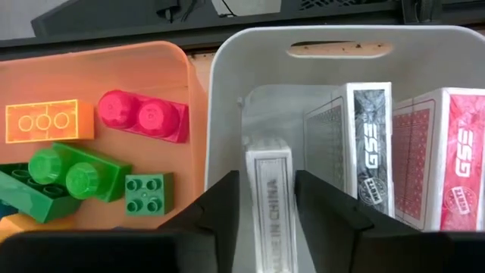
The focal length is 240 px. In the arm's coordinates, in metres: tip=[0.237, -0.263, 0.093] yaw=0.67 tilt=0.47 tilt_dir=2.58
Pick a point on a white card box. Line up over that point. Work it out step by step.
White card box: pixel (267, 190)
Spot straight below the gripper: (267, 179)
Error right in the picture ≈ 0.000 m
Error up in the picture ≈ -0.004 m
Picture right, in the arm's axes = (cos(yaw), sin(yaw)) = (cos(0.67), sin(0.67)) = (0.784, 0.621)
Picture up, in the arm's axes = (-sin(yaw), cos(yaw)) = (-0.621, 0.784)
Move = error right * picture right + error up * picture up = 0.000 * (0.784, 0.621) + (-0.004) * (-0.621, 0.784) = (0.002, -0.003) m
Goal = tip + move = (0.237, -0.263) + (0.002, -0.003) = (0.239, -0.266) m
Length of the move = sqrt(0.002^2 + (-0.003)^2) = 0.004 m
Lined up before the move (within 0.02 m)? 0.004 < 0.02, so yes
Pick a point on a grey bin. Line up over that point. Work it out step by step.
Grey bin: pixel (228, 91)
Spot straight below the gripper: (267, 179)
Error right in the picture ≈ -0.026 m
Error up in the picture ≈ 0.050 m
Picture right, in the arm's axes = (cos(yaw), sin(yaw)) = (cos(0.67), sin(0.67)) = (0.784, 0.621)
Picture up, in the arm's axes = (-sin(yaw), cos(yaw)) = (-0.621, 0.784)
Move = error right * picture right + error up * picture up = -0.026 * (0.784, 0.621) + 0.050 * (-0.621, 0.784) = (-0.051, 0.023) m
Goal = tip + move = (0.237, -0.263) + (-0.051, 0.023) = (0.186, -0.240) m
Length of the move = sqrt((-0.051)^2 + 0.023^2) = 0.056 m
Lined up before the move (within 0.02 m)? 0.056 >= 0.02, so no
